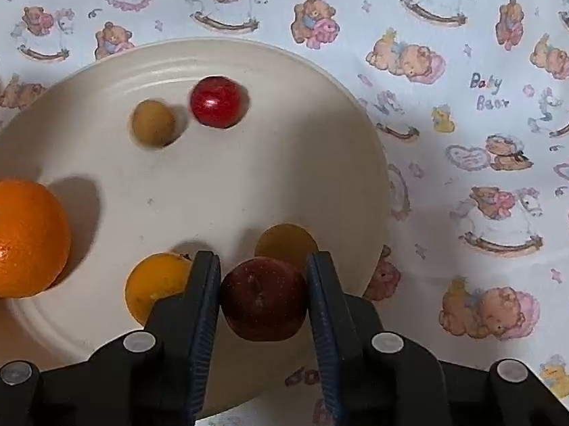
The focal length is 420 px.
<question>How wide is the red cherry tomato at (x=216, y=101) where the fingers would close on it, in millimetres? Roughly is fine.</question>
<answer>26 mm</answer>
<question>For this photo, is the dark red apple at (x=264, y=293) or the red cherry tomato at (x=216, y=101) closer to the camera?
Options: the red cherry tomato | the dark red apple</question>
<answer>the dark red apple</answer>
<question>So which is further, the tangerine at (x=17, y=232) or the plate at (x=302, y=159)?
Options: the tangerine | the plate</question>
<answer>the plate</answer>
